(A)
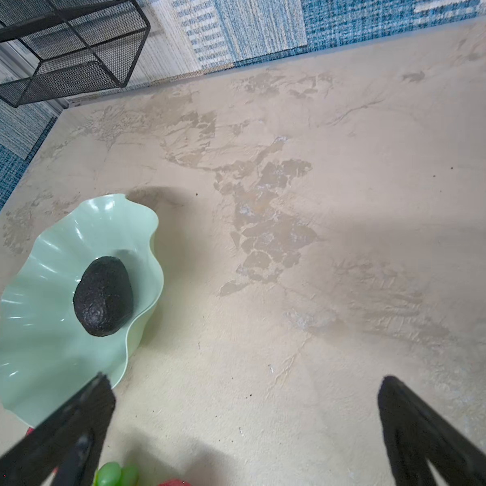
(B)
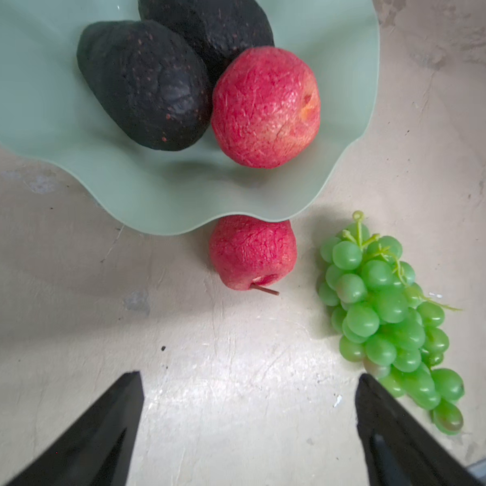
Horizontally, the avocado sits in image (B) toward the left.
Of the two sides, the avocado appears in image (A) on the left.
